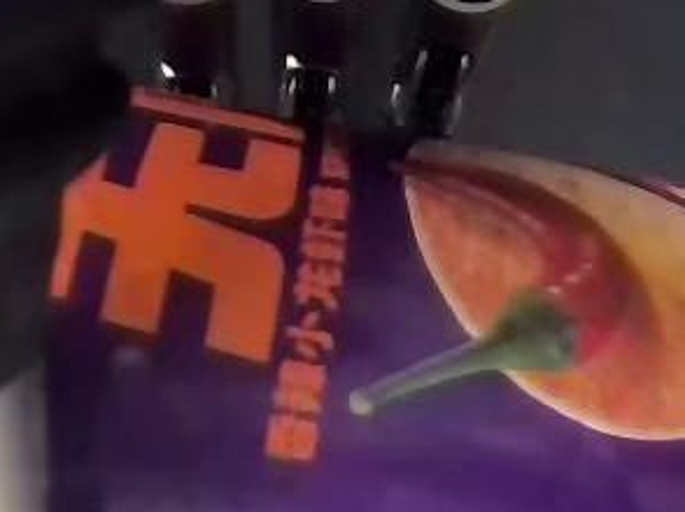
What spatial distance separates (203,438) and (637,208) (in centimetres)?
6.7

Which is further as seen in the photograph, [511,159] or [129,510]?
[511,159]

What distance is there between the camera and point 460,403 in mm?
89

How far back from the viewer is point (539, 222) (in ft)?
0.330

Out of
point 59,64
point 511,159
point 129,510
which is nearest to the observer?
point 59,64

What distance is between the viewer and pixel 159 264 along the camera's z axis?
0.284ft

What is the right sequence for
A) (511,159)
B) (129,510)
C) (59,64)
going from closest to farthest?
(59,64)
(129,510)
(511,159)

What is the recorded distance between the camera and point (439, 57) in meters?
0.125

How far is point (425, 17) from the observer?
0.119m

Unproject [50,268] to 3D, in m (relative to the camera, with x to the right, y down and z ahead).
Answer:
(-0.026, 0.001, 0.061)

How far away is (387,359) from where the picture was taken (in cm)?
8.9

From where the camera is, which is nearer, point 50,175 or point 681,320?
point 50,175

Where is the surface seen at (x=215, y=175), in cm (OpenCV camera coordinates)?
(-1.7, -1.1, 9.3)

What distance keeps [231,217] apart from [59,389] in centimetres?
3.1

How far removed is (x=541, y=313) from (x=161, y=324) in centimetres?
4.7

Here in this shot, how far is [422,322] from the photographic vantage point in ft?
0.299

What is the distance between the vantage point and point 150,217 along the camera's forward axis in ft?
0.290

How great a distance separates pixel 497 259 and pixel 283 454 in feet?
0.123

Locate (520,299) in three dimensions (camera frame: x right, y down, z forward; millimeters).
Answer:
(22, 5, 95)

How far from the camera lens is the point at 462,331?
0.301 feet

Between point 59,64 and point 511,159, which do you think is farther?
point 511,159

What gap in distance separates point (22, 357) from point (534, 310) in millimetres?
62
